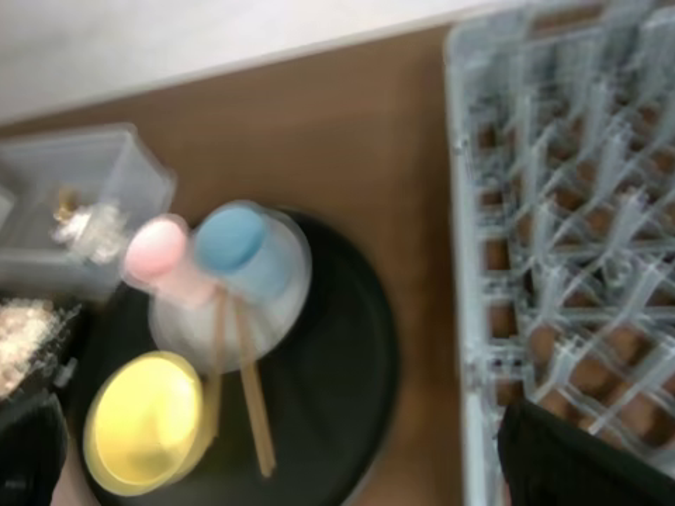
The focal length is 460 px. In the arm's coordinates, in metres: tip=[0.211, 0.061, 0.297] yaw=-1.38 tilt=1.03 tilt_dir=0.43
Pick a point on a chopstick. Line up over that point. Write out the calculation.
Chopstick: pixel (248, 353)
Spot straight below the gripper: (435, 503)
Error right in the image ≈ -0.159 m
Error up in the image ≈ 0.137 m
Image right, in the arm's axes = (cos(yaw), sin(yaw)) = (cos(-1.38), sin(-1.38)) = (0.190, -0.982)
Image up, in the arm's axes = (-sin(yaw), cos(yaw)) = (0.982, 0.190)
Move = error right · image right + error up · image up = -0.159 · (0.190, -0.982) + 0.137 · (0.982, 0.190) = (0.104, 0.182) m
New position = tip + move = (0.211, 0.061) + (0.104, 0.182) = (0.315, 0.243) m
Distance to move = √(0.104² + 0.182²) = 0.210 m
Lined up before moving (within 0.02 m)? 0.210 ≥ 0.02, so no
